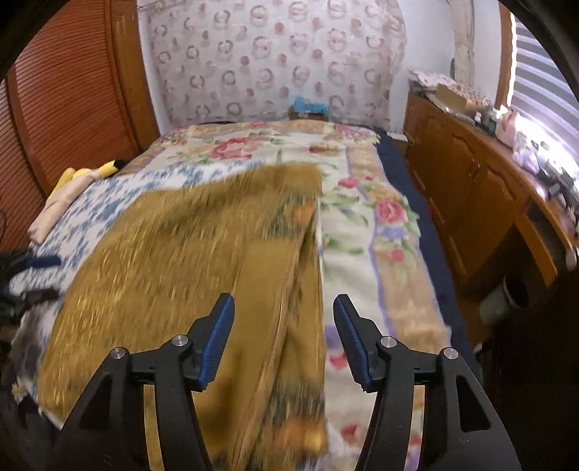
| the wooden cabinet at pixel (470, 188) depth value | 84.9 centimeters |
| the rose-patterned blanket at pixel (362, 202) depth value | 71.1 centimeters |
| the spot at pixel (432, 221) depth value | 64.9 centimeters |
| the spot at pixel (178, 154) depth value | 106.3 centimeters |
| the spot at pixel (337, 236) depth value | 60.6 centimeters |
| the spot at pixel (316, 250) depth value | 21.9 centimeters |
